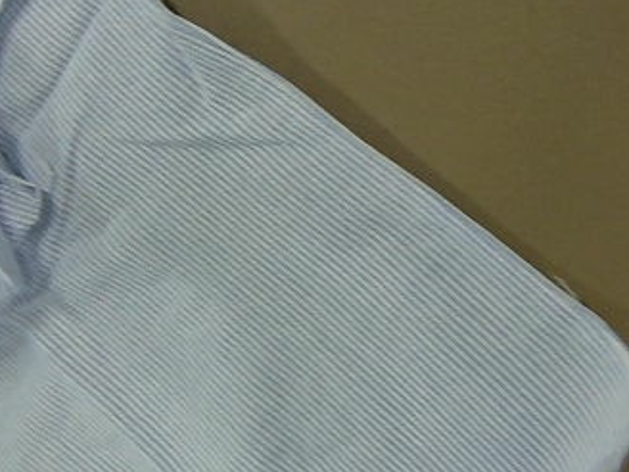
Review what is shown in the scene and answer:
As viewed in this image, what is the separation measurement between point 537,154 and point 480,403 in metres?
0.09

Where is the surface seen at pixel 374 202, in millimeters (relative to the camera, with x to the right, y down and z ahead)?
(20, -11, 296)

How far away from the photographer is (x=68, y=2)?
327 millimetres

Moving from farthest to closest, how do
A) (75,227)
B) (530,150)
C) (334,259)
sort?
(75,227) > (334,259) > (530,150)

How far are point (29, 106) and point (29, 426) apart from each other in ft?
0.39

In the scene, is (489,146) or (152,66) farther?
(152,66)

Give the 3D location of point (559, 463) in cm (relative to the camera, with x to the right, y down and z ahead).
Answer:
(7.9, 7.4, 28.7)

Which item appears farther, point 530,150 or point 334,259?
point 334,259

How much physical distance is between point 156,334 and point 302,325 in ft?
0.19

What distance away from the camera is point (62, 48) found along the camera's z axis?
0.33 meters

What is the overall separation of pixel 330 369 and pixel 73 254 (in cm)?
10.5

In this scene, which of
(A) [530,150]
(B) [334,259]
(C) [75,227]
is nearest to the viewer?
(A) [530,150]

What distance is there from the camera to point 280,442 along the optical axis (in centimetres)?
31.8

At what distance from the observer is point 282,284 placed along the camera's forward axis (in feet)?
1.02

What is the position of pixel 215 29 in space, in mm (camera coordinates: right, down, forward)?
(-35, -73, 313)

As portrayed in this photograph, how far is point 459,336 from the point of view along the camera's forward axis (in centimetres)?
29.4

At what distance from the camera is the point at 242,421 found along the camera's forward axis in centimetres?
32.0

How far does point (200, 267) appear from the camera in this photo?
1.059 feet

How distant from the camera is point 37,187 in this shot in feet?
1.11

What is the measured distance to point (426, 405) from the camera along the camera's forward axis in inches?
11.82

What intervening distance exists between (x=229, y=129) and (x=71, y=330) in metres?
0.10

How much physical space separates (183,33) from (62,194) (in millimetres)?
75

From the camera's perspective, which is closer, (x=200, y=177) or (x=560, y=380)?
(x=560, y=380)
